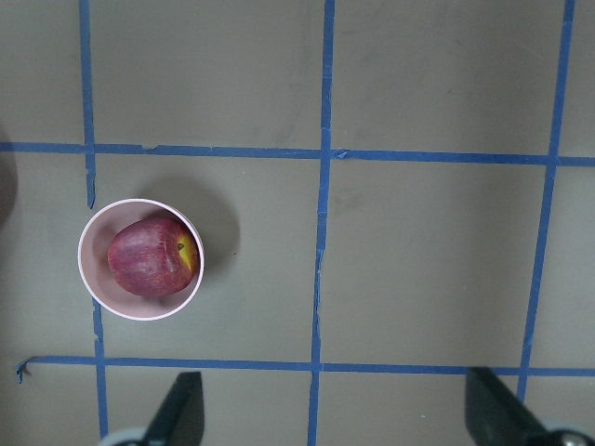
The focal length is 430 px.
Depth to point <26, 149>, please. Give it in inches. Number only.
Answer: 17.5
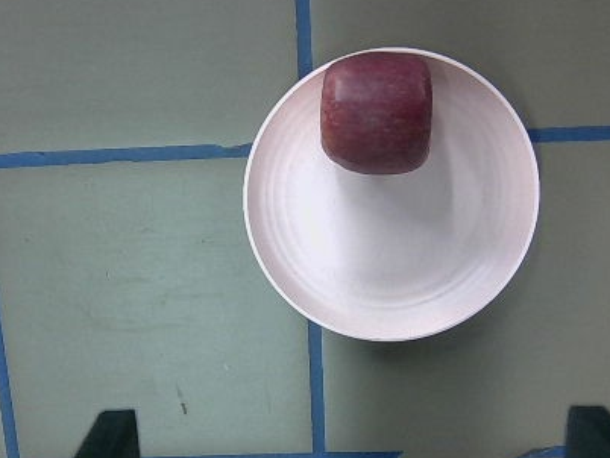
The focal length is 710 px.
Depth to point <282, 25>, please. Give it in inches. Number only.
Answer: 19.0
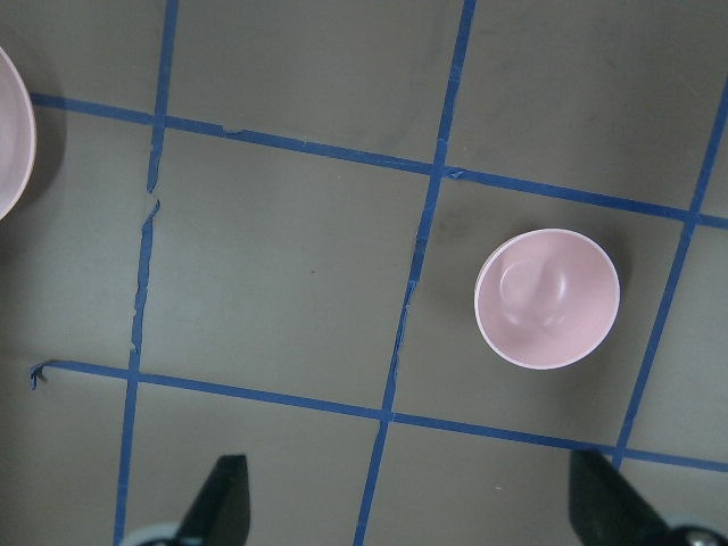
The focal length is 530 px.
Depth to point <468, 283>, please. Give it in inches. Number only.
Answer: 19.1
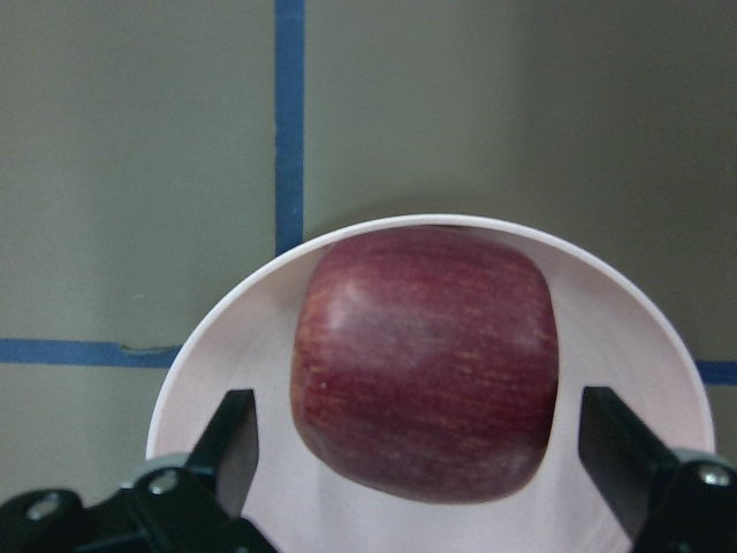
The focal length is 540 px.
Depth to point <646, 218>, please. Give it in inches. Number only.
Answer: 7.6
